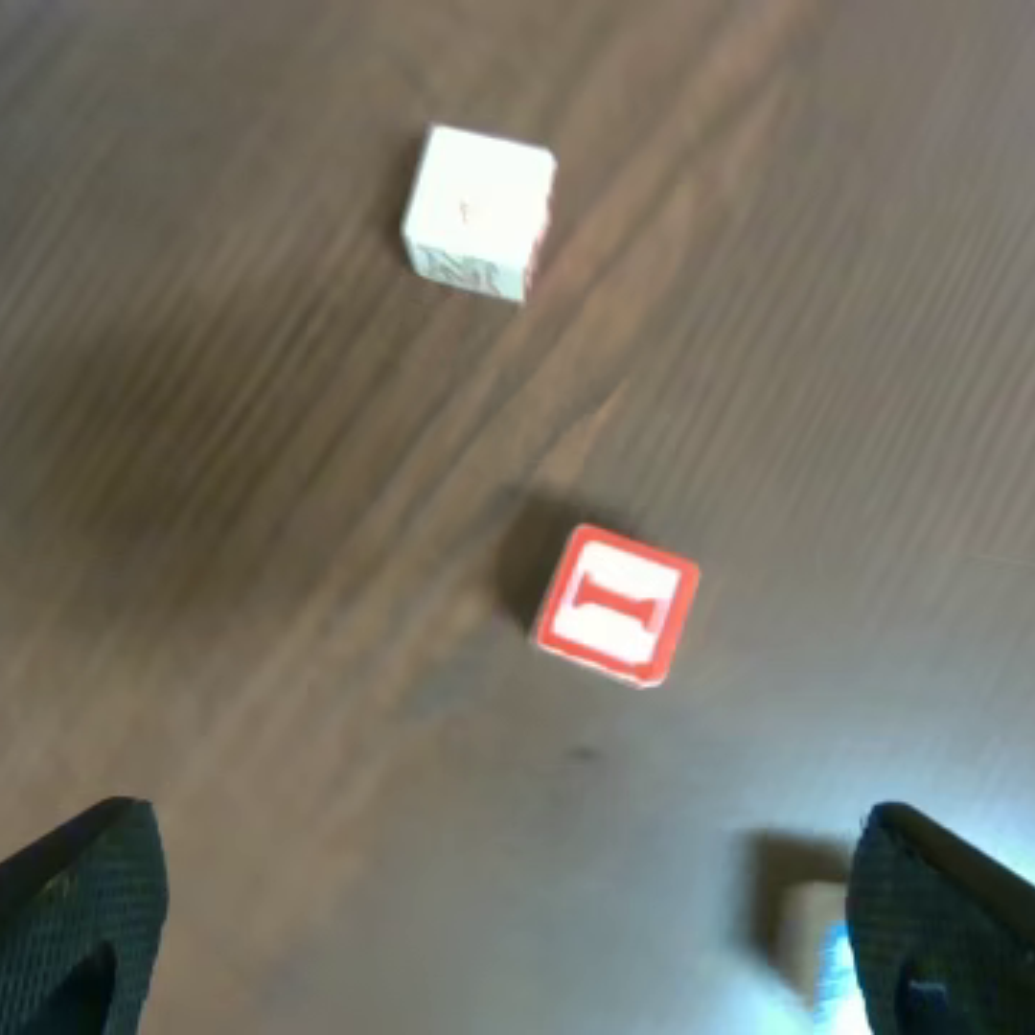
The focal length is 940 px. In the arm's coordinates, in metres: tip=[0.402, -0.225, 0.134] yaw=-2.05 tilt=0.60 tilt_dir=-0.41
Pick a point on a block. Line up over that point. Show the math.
Block: pixel (475, 225)
Going straight down, the gripper lands at: (522, 728)
Gap right in the picture ≈ -0.011 m
Gap up in the picture ≈ 0.121 m
Picture right, in the arm's axes = (cos(yaw), sin(yaw)) = (cos(-2.05), sin(-2.05)) = (-0.461, -0.887)
Picture up, in the arm's axes = (-sin(yaw), cos(yaw)) = (0.887, -0.461)
Move = gap right × picture right + gap up × picture up = -0.011 × (-0.461, -0.887) + 0.121 × (0.887, -0.461) = (0.112, -0.046) m
Goal = tip + move = (0.402, -0.225) + (0.112, -0.046) = (0.514, -0.271) m
Length of the move = √(0.112² + (-0.046)²) = 0.121 m
Lined up before moving (within 0.02 m)? 0.121 ≥ 0.02, so no
